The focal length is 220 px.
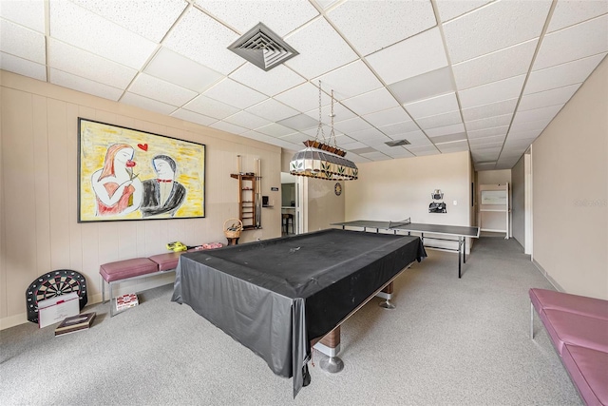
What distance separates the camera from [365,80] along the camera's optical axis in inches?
101

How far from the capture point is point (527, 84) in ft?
8.39

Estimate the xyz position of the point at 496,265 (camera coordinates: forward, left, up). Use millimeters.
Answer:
(4656, -4018, -1310)

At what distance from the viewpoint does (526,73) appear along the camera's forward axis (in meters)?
2.36

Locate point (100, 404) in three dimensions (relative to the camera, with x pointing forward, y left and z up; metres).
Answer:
(1.50, 1.37, -1.35)

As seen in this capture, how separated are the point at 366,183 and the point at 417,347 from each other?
19.9 feet

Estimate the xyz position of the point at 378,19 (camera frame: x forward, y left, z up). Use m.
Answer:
(1.70, -0.57, 1.40)

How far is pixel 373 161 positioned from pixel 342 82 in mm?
5166

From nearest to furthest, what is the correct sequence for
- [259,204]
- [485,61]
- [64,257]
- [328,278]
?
[328,278] → [485,61] → [64,257] → [259,204]

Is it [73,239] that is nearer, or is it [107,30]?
[107,30]

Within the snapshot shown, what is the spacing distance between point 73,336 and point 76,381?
84cm

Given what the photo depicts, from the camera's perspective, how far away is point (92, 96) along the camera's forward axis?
2.94 meters

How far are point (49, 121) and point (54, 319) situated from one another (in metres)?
2.30

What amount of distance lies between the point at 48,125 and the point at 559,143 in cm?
692

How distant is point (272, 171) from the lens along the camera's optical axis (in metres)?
5.42

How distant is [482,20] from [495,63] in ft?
2.43

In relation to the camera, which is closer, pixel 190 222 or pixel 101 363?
pixel 101 363

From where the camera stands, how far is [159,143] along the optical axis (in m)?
3.52

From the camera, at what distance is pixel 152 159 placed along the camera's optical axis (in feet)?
11.3

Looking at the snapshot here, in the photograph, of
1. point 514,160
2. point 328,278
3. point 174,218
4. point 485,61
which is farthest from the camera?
point 514,160

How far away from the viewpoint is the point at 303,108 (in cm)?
333

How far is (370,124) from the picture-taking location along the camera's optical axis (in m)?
3.97

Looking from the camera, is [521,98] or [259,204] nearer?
[521,98]
